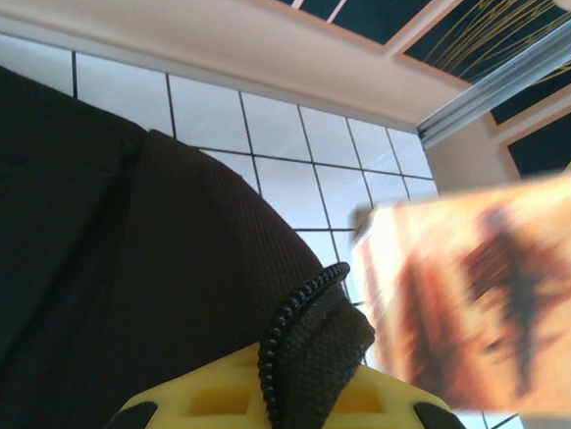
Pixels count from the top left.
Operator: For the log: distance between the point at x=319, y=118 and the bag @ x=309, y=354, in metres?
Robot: 0.561 metres
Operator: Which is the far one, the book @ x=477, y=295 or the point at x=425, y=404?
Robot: the book @ x=477, y=295
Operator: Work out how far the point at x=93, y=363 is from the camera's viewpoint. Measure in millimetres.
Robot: 273 millimetres
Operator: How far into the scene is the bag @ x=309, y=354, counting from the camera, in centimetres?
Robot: 6.3 centimetres
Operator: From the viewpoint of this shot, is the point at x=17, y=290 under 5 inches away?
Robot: no
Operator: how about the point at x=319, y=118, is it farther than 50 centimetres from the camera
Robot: yes
